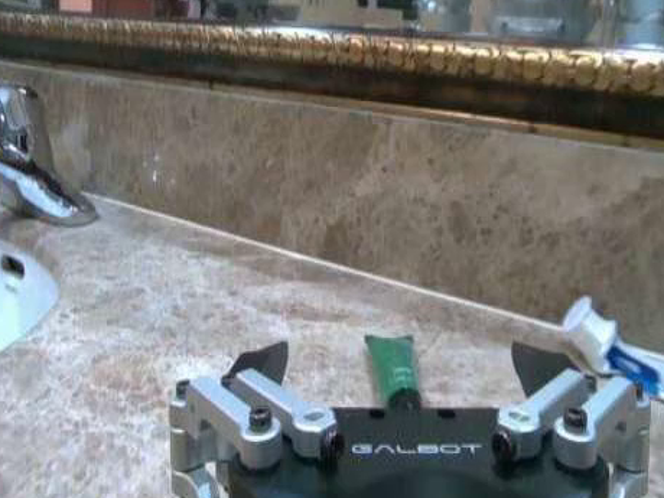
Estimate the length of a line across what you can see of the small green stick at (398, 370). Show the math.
True span ≈ 3.2 cm
Edge pixels: (372, 375), (418, 368)
Span in pixels = √((418 - 372)² + (375 - 368)²) = 47 px
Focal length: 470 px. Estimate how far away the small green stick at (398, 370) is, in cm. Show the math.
Depth = focal length × true span / span in pixels = 470 × 3.2 / 47 = 32.0 cm
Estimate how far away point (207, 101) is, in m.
0.53
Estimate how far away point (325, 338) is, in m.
0.37
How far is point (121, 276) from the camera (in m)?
0.44
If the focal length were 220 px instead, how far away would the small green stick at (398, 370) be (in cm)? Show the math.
Depth = focal length × true span / span in pixels = 220 × 3.2 / 47 = 15.0 cm
